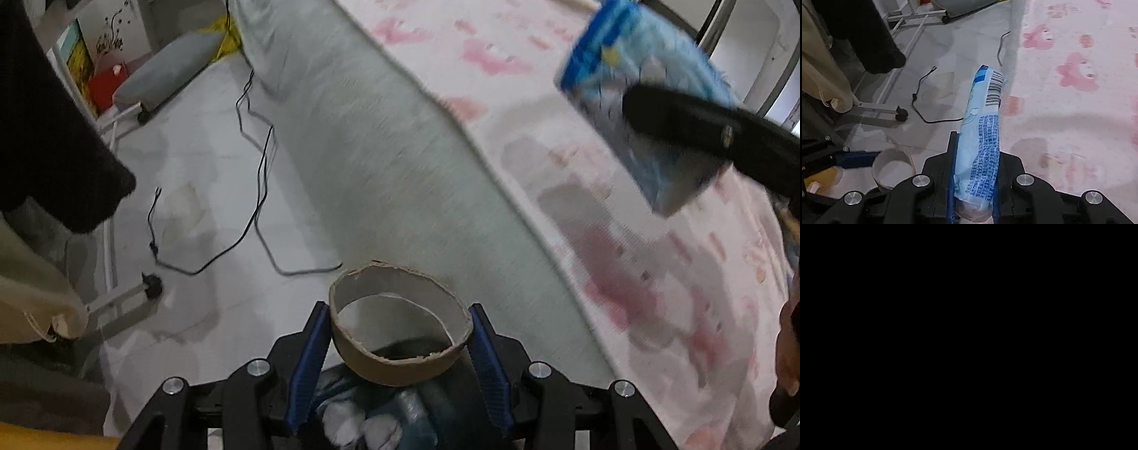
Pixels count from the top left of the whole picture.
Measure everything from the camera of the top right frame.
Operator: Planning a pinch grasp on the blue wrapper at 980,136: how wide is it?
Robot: Somewhere near 0.019m.
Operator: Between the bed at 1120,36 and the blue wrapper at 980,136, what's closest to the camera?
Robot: Pretty sure it's the blue wrapper.
